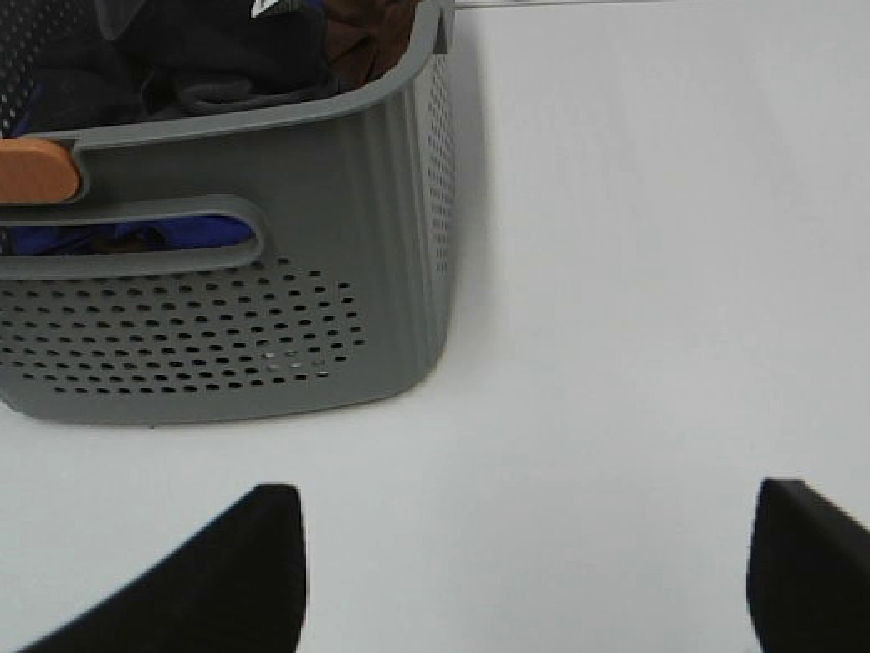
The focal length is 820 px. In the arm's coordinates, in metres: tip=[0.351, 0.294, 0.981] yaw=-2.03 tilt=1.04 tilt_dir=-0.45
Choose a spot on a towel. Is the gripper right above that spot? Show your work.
Towel: at (228, 64)
Where the gripper would land: below the picture
Error right in the picture: about -0.155 m
Error up in the picture: about 0.326 m
Picture right, in the arm's axes = (cos(yaw), sin(yaw)) = (cos(-2.03), sin(-2.03)) = (-0.443, -0.896)
Picture up, in the arm's axes = (-sin(yaw), cos(yaw)) = (0.896, -0.443)
Move = error right * picture right + error up * picture up = -0.155 * (-0.443, -0.896) + 0.326 * (0.896, -0.443) = (0.361, -0.006) m
Target = tip + move = (0.351, 0.294) + (0.361, -0.006) = (0.712, 0.288) m
Length of the move = sqrt(0.361^2 + (-0.006)^2) = 0.361 m
Lined up (within 0.02 m)? 0.361 >= 0.02, so no
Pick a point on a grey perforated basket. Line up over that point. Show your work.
Grey perforated basket: at (245, 318)
Where the gripper would land: below the picture
Error right in the picture: about -0.120 m
Error up in the picture: about 0.174 m
Picture right, in the arm's axes = (cos(yaw), sin(yaw)) = (cos(-2.03), sin(-2.03)) = (-0.443, -0.896)
Picture up, in the arm's axes = (-sin(yaw), cos(yaw)) = (0.896, -0.443)
Move = error right * picture right + error up * picture up = -0.120 * (-0.443, -0.896) + 0.174 * (0.896, -0.443) = (0.209, 0.030) m
Target = tip + move = (0.351, 0.294) + (0.209, 0.030) = (0.560, 0.324) m
Length of the move = sqrt(0.209^2 + 0.030^2) = 0.211 m
Lined up already (within 0.02 m)? 0.211 >= 0.02, so no
